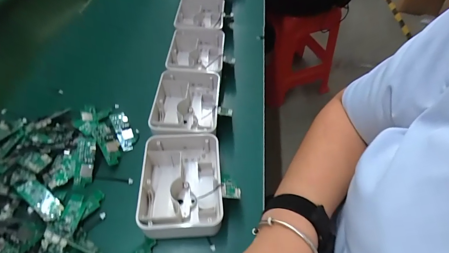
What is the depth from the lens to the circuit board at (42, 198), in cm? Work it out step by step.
Edges: (24, 182), (59, 218)
Real size parallel to the image plane ≈ 6.2 cm
Apparent size = √((59 - 24)² + (218 - 182)²) = 50 px
Focal length ≈ 270 px
Depth = focal length × real size / apparent size = 270 × 6.2 / 50 = 33.5 cm
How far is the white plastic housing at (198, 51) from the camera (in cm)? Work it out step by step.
Edges: (169, 50), (223, 50)
Real size parallel to the image plane ≈ 10.6 cm
Apparent size = 223 - 169 = 54 px
Depth = focal length × real size / apparent size = 270 × 10.6 / 54 = 53.0 cm
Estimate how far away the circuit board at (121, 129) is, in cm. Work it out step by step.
Edges: (116, 113), (131, 150)
Real size parallel to the image plane ≈ 6.2 cm
Apparent size = √((131 - 116)² + (150 - 113)²) = 40 px
Depth = focal length × real size / apparent size = 270 × 6.2 / 40 = 41.9 cm
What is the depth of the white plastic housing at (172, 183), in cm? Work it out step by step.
Edges: (179, 134), (179, 238)
Real size parallel to the image plane ≈ 13.6 cm
Apparent size = 238 - 134 = 104 px
Depth = focal length × real size / apparent size = 270 × 13.6 / 104 = 35.3 cm
